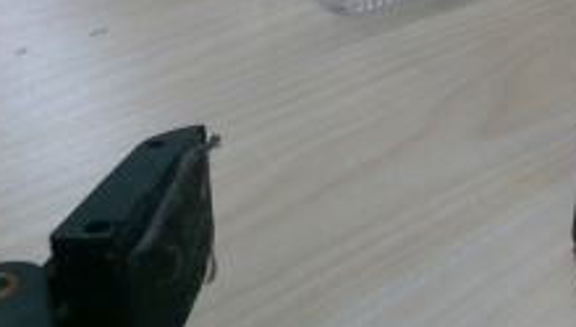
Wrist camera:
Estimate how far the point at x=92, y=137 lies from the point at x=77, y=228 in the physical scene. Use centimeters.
Approx. 14.7 cm
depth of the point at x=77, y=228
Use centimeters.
Approx. 6.9 cm
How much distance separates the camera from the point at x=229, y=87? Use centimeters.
Approx. 22.9 cm
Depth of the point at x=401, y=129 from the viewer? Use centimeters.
Approx. 20.6 cm
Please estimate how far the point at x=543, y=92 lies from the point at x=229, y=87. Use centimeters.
Approx. 12.7 cm
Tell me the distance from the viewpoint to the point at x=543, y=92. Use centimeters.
Approx. 22.0 cm
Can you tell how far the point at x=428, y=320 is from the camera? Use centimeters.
Approx. 14.9 cm
